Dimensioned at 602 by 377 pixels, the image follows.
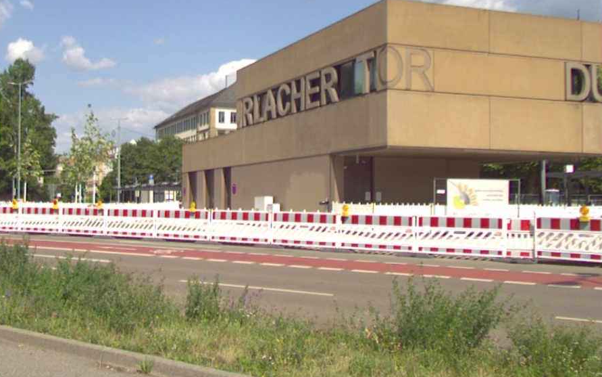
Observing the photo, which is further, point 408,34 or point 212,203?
point 212,203

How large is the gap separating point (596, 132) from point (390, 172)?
7.19 metres

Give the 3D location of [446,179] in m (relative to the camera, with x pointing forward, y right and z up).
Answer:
(27.78, 5.58, 0.33)

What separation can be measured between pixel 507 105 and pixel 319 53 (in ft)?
22.6

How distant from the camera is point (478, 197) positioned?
24651 millimetres

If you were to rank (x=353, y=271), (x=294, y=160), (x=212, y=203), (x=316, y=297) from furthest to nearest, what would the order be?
(x=212, y=203), (x=294, y=160), (x=353, y=271), (x=316, y=297)

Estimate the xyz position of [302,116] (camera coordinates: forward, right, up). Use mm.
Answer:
(27319, 10, 2810)

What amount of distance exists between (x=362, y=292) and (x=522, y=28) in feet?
54.9

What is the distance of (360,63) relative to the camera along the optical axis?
2392 centimetres

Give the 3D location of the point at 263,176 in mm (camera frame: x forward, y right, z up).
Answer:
(30700, -1757, 522)

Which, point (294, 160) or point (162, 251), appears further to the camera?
point (294, 160)

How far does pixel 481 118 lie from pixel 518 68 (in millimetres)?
2333

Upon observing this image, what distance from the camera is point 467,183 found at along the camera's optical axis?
24605mm

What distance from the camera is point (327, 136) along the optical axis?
25.6m

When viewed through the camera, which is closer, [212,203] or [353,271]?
[353,271]

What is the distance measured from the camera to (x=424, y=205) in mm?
24036

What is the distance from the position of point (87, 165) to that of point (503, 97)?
18.9 metres

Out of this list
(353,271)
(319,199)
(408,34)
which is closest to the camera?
(353,271)

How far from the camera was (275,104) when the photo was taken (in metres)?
30.3

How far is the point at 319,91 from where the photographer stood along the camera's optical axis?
26416 millimetres

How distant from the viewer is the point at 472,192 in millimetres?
24570

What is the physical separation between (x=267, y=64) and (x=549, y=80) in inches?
445

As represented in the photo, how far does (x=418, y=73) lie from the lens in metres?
22.8
